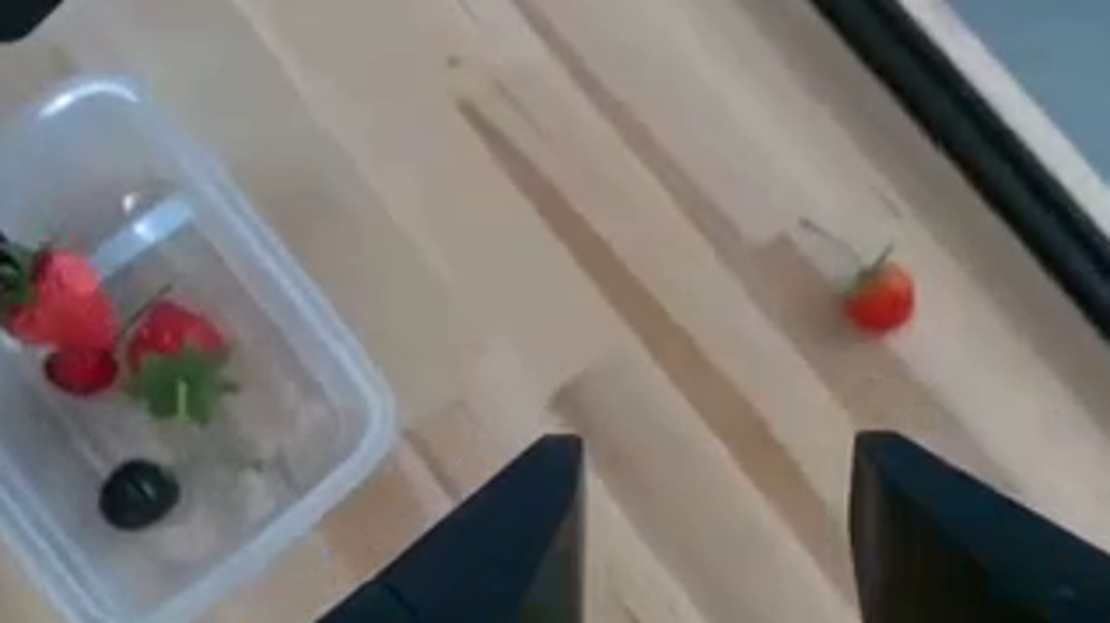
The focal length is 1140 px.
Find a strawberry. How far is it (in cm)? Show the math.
Location: (176, 348)
Endpoints: (135, 322), (217, 404)
Size in the image = √((217 - 135)² + (404 - 322)²) = 116 px
Physical size ≈ 4.1 cm
Distance from the camera = focal length × physical size / size in the image = 1140 × 4.1 / 116 = 40.3 cm
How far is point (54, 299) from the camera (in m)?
0.382
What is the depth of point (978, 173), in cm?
44.7
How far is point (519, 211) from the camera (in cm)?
44.3
